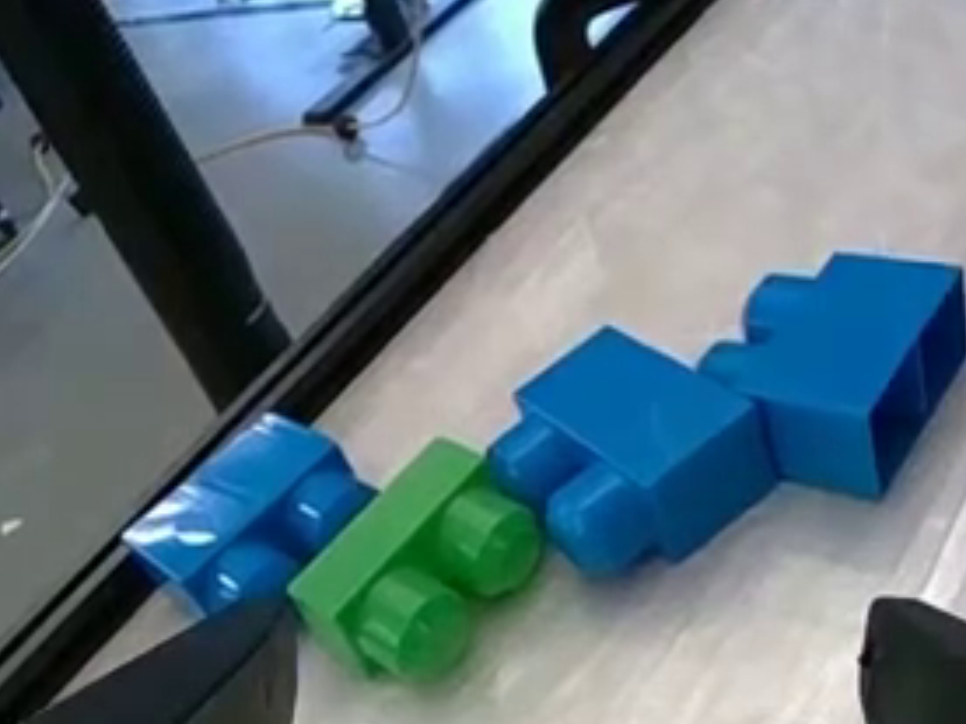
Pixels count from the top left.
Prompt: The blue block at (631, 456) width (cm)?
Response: 6.8 cm.

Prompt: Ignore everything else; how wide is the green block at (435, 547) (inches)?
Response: 2.4 in.

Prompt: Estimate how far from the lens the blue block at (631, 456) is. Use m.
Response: 0.301 m.

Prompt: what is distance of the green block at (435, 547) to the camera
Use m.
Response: 0.313 m.

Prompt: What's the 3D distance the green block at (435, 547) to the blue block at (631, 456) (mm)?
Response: 59 mm.

